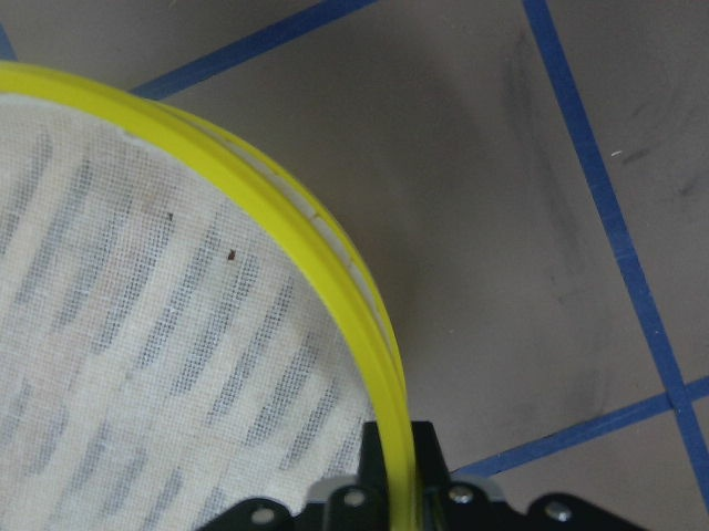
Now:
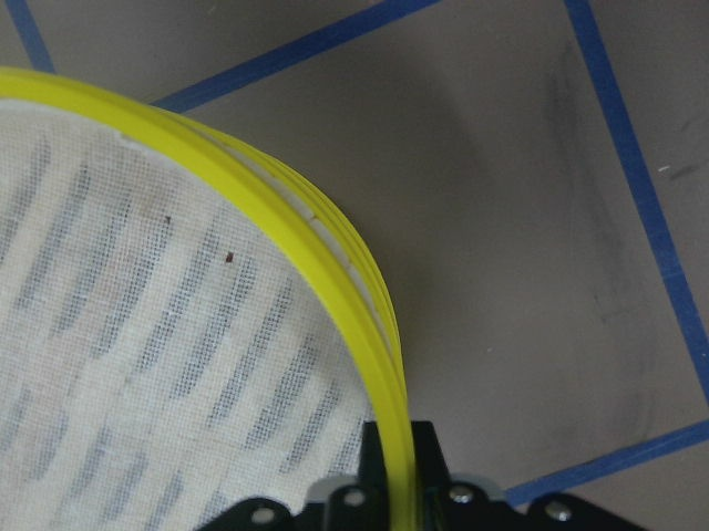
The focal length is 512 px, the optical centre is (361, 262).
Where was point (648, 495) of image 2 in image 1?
[605, 466]
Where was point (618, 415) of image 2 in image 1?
[575, 391]
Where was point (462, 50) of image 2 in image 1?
[420, 39]
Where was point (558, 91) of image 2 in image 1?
[514, 78]
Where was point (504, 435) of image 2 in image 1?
[467, 412]
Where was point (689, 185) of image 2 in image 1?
[641, 169]
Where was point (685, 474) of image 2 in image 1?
[639, 446]
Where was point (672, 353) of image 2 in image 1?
[627, 331]
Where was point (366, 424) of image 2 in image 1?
moved
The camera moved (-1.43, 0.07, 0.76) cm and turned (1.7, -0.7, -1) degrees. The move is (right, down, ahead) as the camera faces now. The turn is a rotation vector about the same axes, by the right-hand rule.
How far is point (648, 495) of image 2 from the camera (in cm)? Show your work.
Match in image 1: (605, 466)
Lens distortion: small
Corrected for the turn = (605, 466) rotated by (-1.7, 0.7, 1) degrees = (612, 489)
Shift in x = 612 − 648 = -36 px
Pixels from centre = 612 − 361 = 251 px
Depth = (focal length × move right − pixels from centre × move ahead) / shift = (512 × (-1.43) − 251 × 0.76) / (-36) = (-732.16 − 190.76) / (-36) = -922.92 / (-36) = 25.6 cm
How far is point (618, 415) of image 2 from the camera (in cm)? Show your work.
Match in image 1: (575, 391)
Lens distortion: small
Corrected for the turn = (575, 391) rotated by (-1.7, 0.7, 1) degrees = (582, 412)
Shift in x = 582 − 618 = -36 px
Pixels from centre = 582 − 361 = 221 px
Depth = (focal length × move right − pixels from centre × move ahead) / shift = (512 × (-1.43) − 221 × 0.76) / (-36) = (-732.16 − 167.96) / (-36) = -900.12 / (-36) = 25.0 cm
